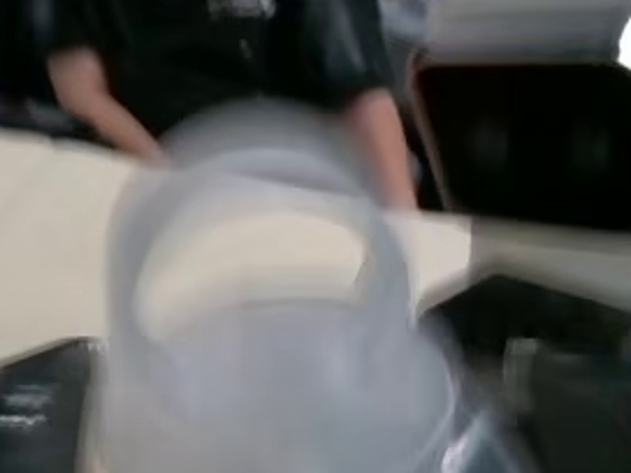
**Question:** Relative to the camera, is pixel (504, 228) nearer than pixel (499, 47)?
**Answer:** No.

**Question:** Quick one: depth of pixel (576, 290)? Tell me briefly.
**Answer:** Depth: 7.2 inches.

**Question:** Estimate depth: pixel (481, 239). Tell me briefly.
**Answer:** Looks like 7.4 inches.

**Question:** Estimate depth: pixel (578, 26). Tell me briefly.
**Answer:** It's roughly 5.9 inches from the lens.

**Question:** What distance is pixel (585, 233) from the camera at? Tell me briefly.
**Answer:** 6.7 inches.

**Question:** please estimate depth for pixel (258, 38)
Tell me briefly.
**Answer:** 43.3 inches or so.

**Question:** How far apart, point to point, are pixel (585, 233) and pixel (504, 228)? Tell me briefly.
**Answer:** I'd say 0.6 inches.

